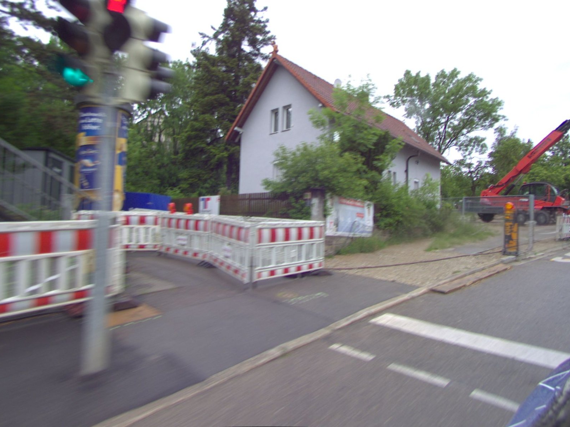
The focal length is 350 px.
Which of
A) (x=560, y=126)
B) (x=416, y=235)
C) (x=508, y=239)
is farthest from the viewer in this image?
(x=560, y=126)

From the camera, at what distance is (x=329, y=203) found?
1024 cm

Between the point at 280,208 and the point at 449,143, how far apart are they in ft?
129

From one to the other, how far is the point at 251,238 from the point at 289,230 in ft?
3.19

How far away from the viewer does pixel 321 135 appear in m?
12.2

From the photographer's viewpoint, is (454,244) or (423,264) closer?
(423,264)

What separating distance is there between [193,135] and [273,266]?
15.5m

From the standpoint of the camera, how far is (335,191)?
400 inches

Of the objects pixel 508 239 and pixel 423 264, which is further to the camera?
pixel 508 239

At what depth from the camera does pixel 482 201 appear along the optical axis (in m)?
22.6

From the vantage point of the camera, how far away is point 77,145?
9.89m

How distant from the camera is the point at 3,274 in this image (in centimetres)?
383

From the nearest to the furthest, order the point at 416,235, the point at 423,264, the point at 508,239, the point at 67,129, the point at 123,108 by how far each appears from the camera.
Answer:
the point at 123,108 < the point at 423,264 < the point at 508,239 < the point at 67,129 < the point at 416,235

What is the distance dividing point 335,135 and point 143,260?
25.1 ft

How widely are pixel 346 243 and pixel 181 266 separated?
5.19 meters

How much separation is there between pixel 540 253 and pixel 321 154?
8323 millimetres

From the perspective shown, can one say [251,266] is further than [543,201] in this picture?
No

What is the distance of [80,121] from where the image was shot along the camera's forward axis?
32.5ft

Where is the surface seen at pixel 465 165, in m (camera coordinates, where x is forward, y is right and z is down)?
(46.04, 22.74, -5.88)

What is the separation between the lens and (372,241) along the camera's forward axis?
11.3 m

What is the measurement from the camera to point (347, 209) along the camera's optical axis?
36.3 ft

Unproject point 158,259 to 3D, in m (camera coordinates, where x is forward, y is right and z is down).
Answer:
(8.83, -3.22, 1.13)

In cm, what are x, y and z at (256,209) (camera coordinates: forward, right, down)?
(1143, -93, -12)
